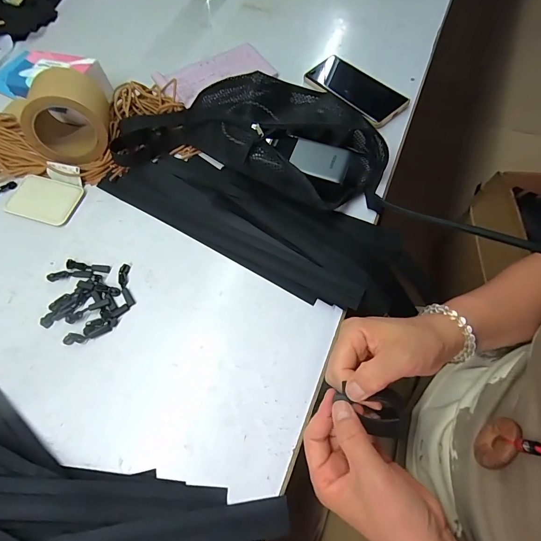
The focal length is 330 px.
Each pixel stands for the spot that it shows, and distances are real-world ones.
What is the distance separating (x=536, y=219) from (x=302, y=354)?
2.960 feet

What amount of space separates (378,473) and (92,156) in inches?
20.38

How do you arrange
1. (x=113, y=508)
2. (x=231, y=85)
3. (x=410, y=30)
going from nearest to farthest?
(x=113, y=508) → (x=231, y=85) → (x=410, y=30)

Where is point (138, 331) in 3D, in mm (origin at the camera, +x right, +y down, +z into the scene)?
(-156, 71, 385)

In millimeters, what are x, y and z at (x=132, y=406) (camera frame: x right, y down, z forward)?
(-149, 146, 354)

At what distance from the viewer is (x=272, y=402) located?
35.3cm

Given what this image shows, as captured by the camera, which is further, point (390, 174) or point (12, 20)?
point (12, 20)

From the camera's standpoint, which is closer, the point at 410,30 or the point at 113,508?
the point at 113,508

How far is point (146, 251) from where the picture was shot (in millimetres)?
430

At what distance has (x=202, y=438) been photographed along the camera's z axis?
34.0 cm

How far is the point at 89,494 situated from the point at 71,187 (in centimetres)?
38.4

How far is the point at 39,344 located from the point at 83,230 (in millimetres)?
155

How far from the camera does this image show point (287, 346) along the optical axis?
0.379m

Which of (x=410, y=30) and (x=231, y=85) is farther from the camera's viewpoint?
(x=410, y=30)

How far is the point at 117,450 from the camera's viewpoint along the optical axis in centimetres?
33.7

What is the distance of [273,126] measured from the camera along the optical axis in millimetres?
428

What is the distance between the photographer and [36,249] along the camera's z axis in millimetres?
431

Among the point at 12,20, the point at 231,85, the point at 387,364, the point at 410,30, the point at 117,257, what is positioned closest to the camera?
the point at 387,364

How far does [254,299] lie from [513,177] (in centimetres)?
86.6

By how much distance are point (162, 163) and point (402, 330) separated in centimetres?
39.4

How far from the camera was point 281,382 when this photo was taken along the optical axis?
1.187ft

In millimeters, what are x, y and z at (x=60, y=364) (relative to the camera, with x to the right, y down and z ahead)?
(-240, 106, 370)

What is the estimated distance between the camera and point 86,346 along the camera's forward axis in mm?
377
